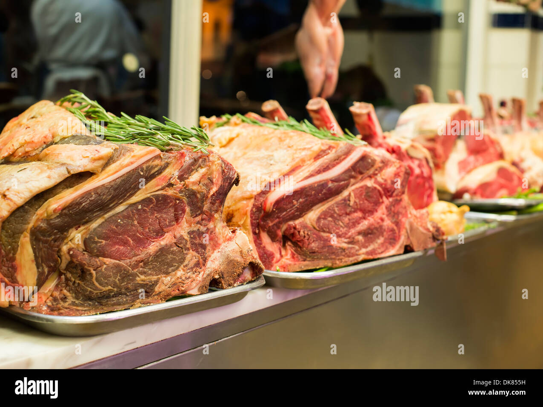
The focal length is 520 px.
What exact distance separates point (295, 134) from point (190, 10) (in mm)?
2499

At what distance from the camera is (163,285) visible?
1.29 metres

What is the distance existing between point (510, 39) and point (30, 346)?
763 cm

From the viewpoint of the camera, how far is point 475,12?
23.4 feet

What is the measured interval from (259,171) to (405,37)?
16.5 ft

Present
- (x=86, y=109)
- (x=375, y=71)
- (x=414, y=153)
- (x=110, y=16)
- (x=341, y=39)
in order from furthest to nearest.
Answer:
1. (x=375, y=71)
2. (x=110, y=16)
3. (x=341, y=39)
4. (x=414, y=153)
5. (x=86, y=109)

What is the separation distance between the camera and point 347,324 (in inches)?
72.2

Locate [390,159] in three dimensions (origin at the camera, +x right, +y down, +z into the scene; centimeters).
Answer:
(43, -16, 191)

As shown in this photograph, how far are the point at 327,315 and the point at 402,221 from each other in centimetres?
49

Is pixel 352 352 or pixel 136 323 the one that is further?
pixel 352 352

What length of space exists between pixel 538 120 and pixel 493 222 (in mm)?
2581

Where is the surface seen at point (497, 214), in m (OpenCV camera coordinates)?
(1.34, 0.07, 3.11)

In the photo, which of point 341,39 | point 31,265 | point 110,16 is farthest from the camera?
point 110,16

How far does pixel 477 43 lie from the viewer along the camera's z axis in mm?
7202

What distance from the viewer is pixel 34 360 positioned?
3.43ft

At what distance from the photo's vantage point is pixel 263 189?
1.67 metres

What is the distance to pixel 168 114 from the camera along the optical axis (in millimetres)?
4189

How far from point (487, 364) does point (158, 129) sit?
89.4 inches

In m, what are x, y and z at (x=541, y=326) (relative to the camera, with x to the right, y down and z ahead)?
(1.79, 0.82, 3.48)

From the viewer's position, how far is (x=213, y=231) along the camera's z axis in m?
1.40

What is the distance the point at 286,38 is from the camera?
457cm
